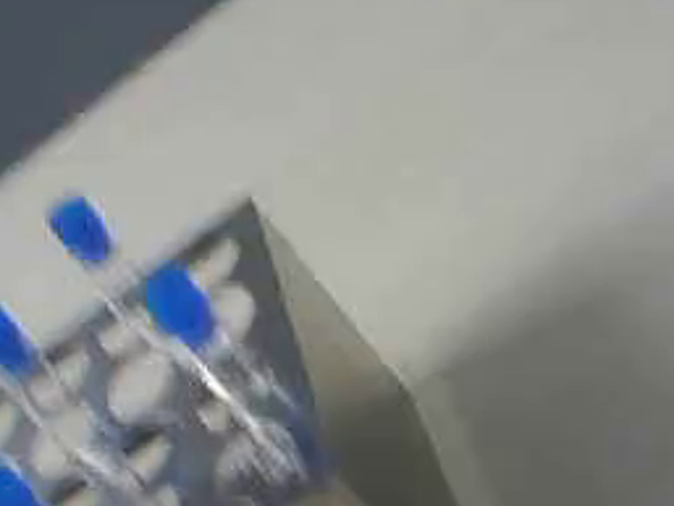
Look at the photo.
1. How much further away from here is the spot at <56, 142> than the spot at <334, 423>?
37.8 centimetres
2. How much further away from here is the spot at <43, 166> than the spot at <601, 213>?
25.0 centimetres
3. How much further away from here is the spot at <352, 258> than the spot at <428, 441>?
8.2 centimetres
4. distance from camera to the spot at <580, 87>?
44.1 centimetres
